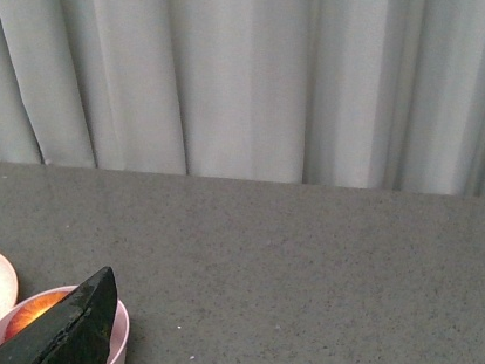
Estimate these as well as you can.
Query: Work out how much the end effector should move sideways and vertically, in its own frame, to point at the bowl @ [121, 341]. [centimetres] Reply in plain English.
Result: The alignment correction needed for the bowl @ [121, 341] in the gripper frame is 12.7 centimetres to the left and 25.2 centimetres down.
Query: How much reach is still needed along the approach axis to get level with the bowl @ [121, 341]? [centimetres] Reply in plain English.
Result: The along-axis distance from the fingertips to the bowl @ [121, 341] works out to 19.5 centimetres.
